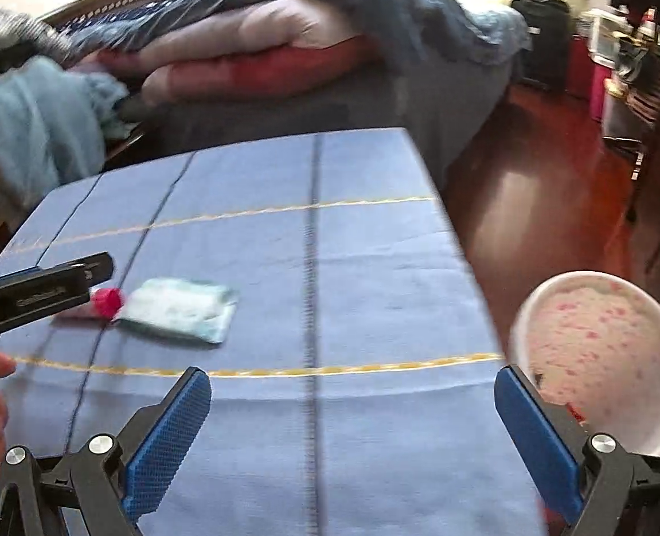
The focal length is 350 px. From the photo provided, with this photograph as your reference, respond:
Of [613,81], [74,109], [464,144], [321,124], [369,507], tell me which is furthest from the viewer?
[613,81]

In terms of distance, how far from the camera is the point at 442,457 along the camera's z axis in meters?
0.148

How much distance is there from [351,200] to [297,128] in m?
0.287

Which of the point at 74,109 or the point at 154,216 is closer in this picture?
the point at 154,216

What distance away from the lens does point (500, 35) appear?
97.7 cm

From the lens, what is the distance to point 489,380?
0.569ft

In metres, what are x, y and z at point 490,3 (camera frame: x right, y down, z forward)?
(1.224, -2.099, 1.961)

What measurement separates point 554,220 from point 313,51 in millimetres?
1004

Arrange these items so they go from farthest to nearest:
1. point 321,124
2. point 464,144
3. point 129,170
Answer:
point 464,144, point 321,124, point 129,170

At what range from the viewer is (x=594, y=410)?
370 mm

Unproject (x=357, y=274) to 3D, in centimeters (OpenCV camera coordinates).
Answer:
(1.9, 0.5, 24.1)

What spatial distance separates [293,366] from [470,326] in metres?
0.108

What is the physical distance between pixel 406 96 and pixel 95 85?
0.694 meters

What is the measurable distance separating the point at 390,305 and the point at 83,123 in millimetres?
763

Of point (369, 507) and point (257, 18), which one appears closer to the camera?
point (369, 507)

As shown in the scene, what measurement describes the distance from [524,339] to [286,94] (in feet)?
1.565

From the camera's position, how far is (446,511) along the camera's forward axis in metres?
0.128

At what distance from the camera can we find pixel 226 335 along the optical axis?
0.711ft

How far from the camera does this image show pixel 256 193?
1.087 feet

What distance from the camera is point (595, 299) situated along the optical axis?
0.322 m

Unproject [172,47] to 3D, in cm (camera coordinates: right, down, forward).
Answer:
(-33.8, -46.2, 57.9)

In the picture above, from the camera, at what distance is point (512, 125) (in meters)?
1.558

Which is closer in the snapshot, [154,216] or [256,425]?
[256,425]
